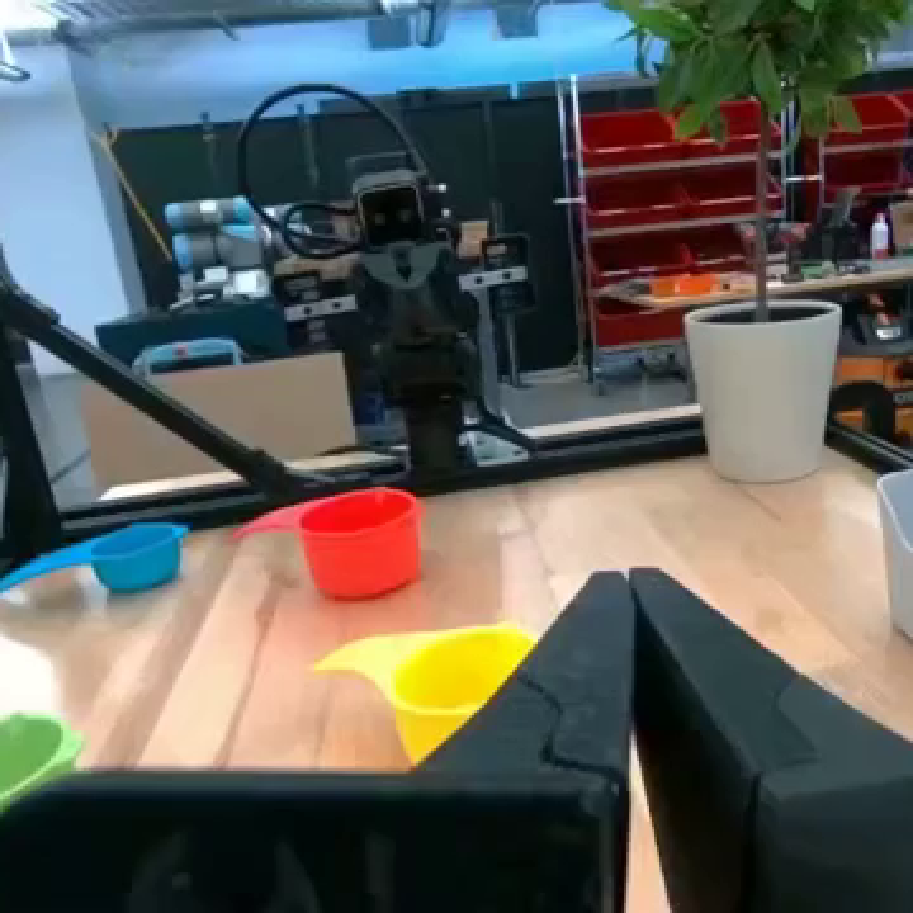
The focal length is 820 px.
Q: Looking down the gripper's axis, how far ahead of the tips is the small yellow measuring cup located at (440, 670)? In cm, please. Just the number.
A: 24.7
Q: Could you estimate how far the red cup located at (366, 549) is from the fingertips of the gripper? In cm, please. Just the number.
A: 44.9
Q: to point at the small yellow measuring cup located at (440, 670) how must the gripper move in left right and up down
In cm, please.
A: 6.1 left, then 18.4 down
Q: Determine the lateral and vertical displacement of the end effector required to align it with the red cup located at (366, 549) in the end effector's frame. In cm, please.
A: 12.5 left, then 18.7 down
